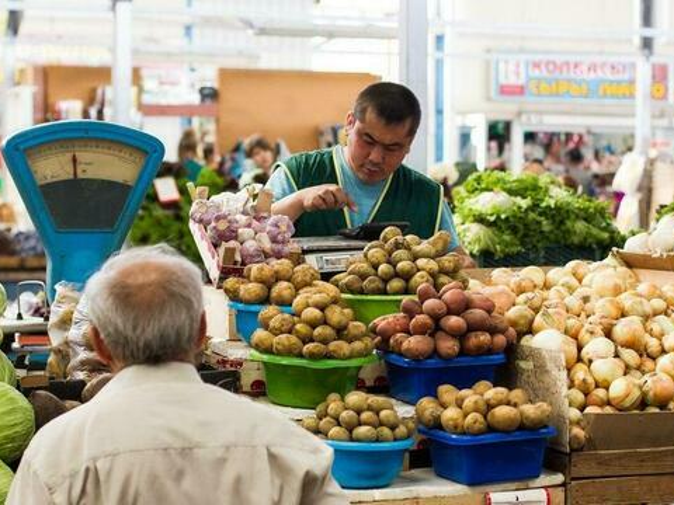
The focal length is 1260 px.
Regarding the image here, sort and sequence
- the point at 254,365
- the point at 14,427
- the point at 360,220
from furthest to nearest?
the point at 360,220 > the point at 254,365 > the point at 14,427

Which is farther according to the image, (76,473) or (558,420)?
(558,420)

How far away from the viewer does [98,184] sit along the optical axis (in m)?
3.94

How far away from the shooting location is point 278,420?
2076 mm

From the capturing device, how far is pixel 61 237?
12.9 ft

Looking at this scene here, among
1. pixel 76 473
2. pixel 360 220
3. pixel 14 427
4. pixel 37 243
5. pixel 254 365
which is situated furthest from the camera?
pixel 37 243

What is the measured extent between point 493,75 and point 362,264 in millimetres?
14101

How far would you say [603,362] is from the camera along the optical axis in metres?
3.64

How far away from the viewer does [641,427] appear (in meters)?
3.52

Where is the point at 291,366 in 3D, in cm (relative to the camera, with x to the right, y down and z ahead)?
(-12, 31, 338)

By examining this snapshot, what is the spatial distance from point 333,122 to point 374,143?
7.17 meters

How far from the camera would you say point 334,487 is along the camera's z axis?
213cm

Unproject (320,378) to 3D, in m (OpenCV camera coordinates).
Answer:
(-0.04, 0.34, 3.37)

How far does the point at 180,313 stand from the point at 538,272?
8.35ft

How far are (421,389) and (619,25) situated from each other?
15.6m

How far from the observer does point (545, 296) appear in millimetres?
4087

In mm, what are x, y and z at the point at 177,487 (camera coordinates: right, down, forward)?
(-245, 361, 1945)

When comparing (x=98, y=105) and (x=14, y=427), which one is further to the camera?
(x=98, y=105)

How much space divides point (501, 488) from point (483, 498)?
0.06 meters

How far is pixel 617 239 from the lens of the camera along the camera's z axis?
726 centimetres

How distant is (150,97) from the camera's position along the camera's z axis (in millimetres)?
12344

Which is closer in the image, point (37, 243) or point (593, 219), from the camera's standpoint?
point (593, 219)

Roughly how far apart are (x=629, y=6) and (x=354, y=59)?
4.14 metres
